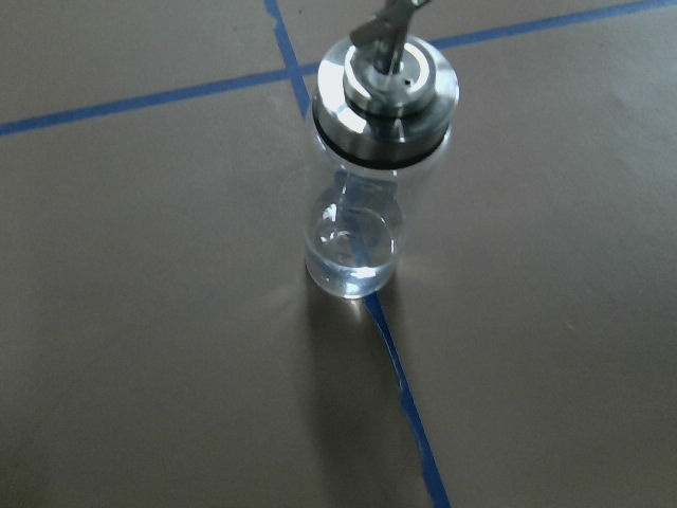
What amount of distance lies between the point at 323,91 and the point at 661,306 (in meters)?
0.292

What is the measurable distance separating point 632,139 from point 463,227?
0.538 ft

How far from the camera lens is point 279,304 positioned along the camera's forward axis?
0.312m

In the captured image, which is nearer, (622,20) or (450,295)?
(450,295)

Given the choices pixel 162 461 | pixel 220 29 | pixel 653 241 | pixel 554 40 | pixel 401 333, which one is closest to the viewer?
pixel 162 461

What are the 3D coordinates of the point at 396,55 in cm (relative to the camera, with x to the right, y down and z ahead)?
(1.9, -6.6, 16.3)

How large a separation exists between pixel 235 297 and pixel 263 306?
0.019 metres

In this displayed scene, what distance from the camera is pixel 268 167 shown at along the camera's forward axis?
0.345 metres

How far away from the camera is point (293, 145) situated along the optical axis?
0.353 meters

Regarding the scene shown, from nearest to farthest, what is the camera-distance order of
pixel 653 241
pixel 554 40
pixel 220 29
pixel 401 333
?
1. pixel 401 333
2. pixel 653 241
3. pixel 220 29
4. pixel 554 40

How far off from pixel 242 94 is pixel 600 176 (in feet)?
0.902

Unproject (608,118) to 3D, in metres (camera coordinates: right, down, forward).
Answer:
(0.214, -0.107, 0.388)

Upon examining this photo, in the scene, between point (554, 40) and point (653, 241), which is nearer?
point (653, 241)

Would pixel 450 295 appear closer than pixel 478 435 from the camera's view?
No

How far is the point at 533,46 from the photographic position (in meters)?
0.407

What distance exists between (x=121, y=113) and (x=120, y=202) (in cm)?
7.1

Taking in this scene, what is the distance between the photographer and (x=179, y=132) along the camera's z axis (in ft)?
1.146

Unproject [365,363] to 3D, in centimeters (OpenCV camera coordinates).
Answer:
(1.6, 6.9, 30.3)

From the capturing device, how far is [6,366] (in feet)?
0.933

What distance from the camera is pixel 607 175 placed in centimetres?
36.8

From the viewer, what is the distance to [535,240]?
344mm

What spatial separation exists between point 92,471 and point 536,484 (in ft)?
0.831

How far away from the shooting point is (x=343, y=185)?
19.8 centimetres
